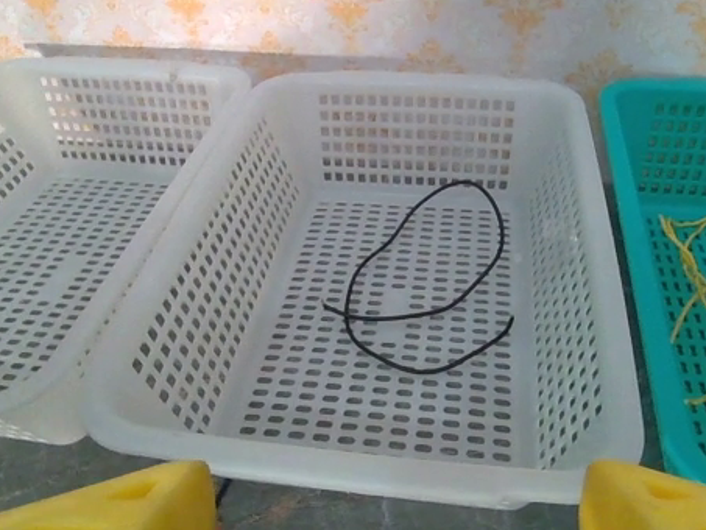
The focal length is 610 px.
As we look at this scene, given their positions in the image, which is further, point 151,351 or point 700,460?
point 151,351

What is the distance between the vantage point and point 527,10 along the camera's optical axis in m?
0.466

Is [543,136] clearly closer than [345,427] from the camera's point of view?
No

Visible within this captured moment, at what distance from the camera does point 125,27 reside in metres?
0.561

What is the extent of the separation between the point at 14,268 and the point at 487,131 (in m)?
0.405

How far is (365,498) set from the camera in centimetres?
35.9

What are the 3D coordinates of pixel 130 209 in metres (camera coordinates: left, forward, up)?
(0.199, 0.561, 0.050)

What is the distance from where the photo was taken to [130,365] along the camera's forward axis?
31.9 cm

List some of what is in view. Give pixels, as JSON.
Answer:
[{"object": "black cable", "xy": [424, 314]}]

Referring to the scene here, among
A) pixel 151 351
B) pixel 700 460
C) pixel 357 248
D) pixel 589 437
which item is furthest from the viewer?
pixel 357 248

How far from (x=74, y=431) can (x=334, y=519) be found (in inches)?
6.60

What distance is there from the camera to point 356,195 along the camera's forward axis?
0.546 meters

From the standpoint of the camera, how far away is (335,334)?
437 millimetres

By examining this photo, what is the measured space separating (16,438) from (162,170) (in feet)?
0.897

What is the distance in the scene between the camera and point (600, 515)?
84 mm

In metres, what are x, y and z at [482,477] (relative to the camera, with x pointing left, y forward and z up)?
(-0.054, 0.251, -0.089)

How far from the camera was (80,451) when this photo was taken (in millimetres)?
400

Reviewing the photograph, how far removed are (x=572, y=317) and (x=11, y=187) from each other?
1.660 ft
